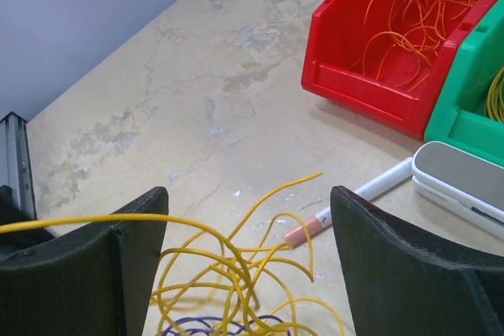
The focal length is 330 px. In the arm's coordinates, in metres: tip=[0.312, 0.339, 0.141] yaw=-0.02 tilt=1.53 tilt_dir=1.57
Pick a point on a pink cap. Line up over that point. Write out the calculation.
Pink cap: pixel (296, 236)
Spot straight below the gripper: (319, 273)
Gap right in the image ≈ -0.014 m
Gap up in the image ≈ 0.028 m
Image right, in the arm's axes = (cos(yaw), sin(yaw)) = (cos(-0.02), sin(-0.02)) = (1.000, -0.020)
Image up, in the arm's axes = (-sin(yaw), cos(yaw)) = (0.020, 1.000)
Move = gap right · image right + gap up · image up = -0.014 · (1.000, -0.020) + 0.028 · (0.020, 1.000) = (-0.013, 0.028) m
New position = tip + move = (0.312, 0.339) + (-0.013, 0.028) = (0.299, 0.367) m
Length of the move = √((-0.013)² + 0.028²) = 0.031 m
Already lined up (within 0.02 m)? 0.031 ≥ 0.02, so no
